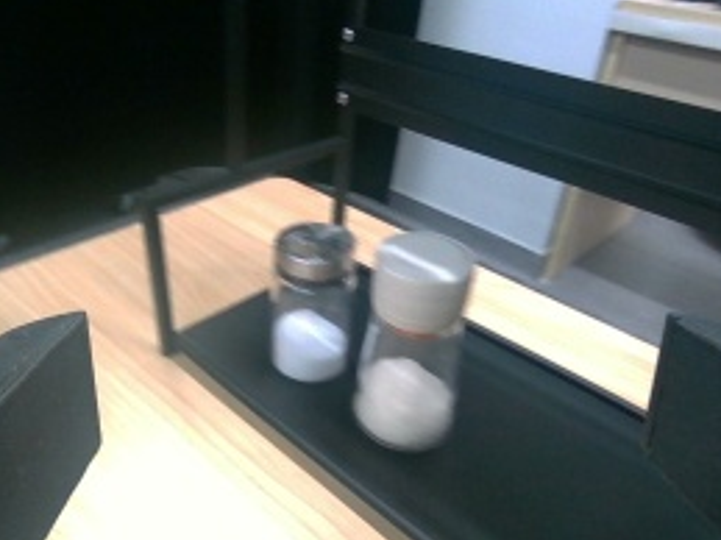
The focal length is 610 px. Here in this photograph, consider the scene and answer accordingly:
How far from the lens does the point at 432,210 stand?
2.200 m

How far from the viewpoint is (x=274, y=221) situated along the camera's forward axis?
0.752 metres

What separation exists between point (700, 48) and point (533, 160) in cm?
133.5

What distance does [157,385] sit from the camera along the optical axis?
1.568 feet

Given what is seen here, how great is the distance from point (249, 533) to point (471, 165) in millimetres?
1811

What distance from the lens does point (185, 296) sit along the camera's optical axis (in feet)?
1.964

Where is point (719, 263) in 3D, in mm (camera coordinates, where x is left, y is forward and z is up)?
(-1167, 2058, 20)

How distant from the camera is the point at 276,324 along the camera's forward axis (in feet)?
1.522

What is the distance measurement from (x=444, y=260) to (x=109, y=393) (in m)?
0.290

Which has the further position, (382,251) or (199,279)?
(199,279)

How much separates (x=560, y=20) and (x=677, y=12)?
30.4 cm

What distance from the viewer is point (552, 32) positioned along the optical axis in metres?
1.725

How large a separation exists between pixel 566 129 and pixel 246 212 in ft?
1.489

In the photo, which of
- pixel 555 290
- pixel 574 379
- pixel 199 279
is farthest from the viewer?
pixel 555 290

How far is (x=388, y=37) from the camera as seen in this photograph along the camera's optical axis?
0.487 meters

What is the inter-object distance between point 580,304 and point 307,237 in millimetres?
1534

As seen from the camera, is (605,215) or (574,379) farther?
(605,215)

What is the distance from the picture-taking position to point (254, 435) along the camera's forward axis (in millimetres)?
437

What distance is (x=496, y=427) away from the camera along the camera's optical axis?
44.8 cm

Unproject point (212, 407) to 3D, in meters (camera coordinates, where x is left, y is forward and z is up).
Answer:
(0.115, 0.461, -0.107)

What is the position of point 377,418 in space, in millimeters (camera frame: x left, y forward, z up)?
(-11, 408, -101)

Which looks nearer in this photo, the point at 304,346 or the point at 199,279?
the point at 304,346

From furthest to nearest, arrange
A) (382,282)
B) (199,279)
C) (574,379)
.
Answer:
1. (199,279)
2. (574,379)
3. (382,282)
